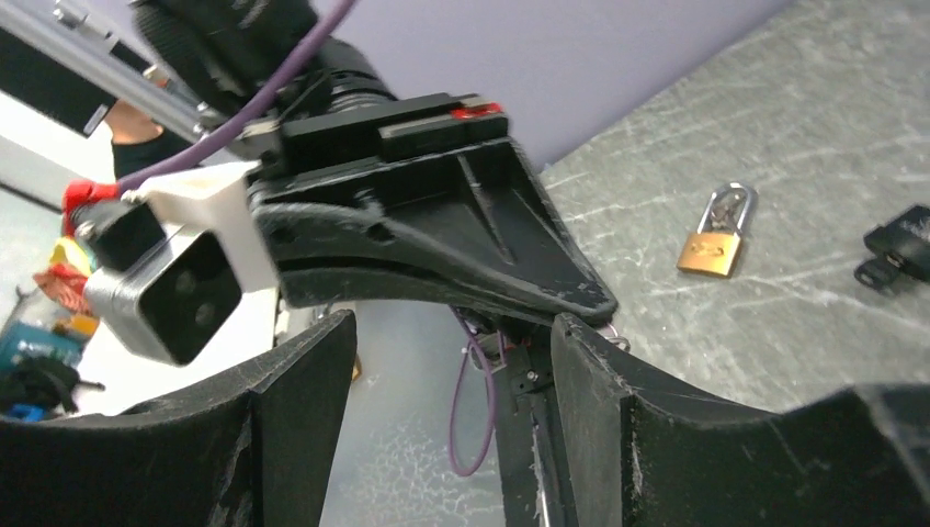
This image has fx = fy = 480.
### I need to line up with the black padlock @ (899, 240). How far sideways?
Right by 35.8 cm.

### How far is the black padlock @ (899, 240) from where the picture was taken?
39.0 cm.

